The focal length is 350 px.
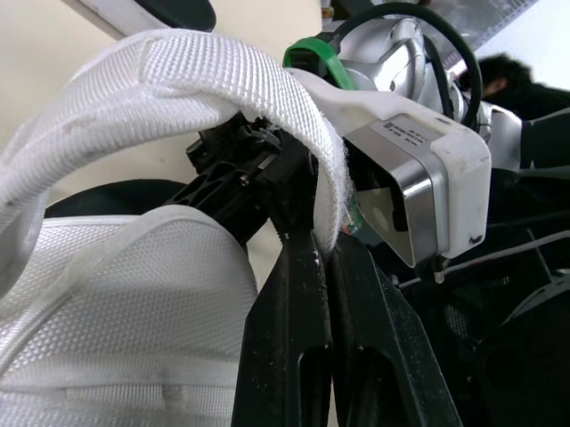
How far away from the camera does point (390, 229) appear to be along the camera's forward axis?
0.12m

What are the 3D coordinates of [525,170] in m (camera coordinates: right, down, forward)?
(0.197, -0.035, 0.283)

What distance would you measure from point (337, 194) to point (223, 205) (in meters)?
0.05

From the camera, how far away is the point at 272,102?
0.229 ft

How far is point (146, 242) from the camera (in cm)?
9.8

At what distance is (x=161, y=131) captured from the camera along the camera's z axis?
64mm

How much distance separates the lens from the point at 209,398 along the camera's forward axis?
0.300ft

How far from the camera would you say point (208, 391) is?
92mm

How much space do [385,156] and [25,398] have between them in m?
0.10

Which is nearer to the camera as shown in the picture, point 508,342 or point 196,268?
point 196,268

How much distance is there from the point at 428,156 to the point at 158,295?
0.08m

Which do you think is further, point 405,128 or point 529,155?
point 529,155

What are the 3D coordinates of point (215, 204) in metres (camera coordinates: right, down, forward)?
(-0.025, -0.003, 0.124)

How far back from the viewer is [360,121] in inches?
4.73

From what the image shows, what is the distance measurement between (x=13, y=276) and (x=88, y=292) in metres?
0.02

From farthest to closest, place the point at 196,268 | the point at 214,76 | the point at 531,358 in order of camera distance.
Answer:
the point at 531,358 → the point at 196,268 → the point at 214,76

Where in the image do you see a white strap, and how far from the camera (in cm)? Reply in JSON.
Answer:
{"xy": [268, 99], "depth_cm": 7.0}

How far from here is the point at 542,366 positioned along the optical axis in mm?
239
